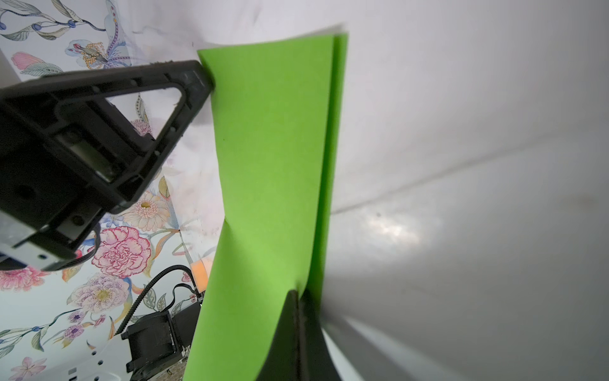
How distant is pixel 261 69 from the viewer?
0.245ft

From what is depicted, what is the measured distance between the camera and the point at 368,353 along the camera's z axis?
0.235 ft

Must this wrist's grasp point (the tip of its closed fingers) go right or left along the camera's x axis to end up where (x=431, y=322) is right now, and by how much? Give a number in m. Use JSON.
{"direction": "right", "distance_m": 0.033}

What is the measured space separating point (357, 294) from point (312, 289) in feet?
0.084

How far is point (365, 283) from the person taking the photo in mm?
64

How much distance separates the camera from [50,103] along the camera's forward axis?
0.093 m

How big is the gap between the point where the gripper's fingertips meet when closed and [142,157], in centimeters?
11.2

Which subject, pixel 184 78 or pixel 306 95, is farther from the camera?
pixel 184 78

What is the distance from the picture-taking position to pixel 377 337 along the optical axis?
66 mm

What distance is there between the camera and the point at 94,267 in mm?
576

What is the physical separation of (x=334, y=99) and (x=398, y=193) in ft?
0.086

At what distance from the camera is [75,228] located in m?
0.107

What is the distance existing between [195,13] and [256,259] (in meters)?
0.131

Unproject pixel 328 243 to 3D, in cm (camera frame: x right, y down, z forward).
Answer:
(1.1, 2.0, 7.3)

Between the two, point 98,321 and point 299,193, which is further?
point 98,321

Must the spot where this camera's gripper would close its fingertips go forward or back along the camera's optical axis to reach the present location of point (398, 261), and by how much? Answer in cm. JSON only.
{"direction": "back", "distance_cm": 4.2}

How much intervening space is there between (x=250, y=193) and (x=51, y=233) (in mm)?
92

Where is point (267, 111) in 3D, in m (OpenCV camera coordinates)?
(-0.011, -0.024, 0.079)

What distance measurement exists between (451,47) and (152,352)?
513mm

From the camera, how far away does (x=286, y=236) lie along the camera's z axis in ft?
0.299

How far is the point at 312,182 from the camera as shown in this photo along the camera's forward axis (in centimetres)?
6.9

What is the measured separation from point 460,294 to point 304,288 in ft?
0.187

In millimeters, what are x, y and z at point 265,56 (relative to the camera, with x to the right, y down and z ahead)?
(-10, -38, 71)

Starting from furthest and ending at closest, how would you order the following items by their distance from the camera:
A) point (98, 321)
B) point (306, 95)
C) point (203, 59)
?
point (98, 321), point (203, 59), point (306, 95)

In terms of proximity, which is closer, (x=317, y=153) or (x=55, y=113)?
(x=317, y=153)

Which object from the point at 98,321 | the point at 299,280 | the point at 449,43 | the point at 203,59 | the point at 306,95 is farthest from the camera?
the point at 98,321

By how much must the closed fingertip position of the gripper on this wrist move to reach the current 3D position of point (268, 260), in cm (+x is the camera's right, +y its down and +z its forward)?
(-1.4, -1.1, 1.8)
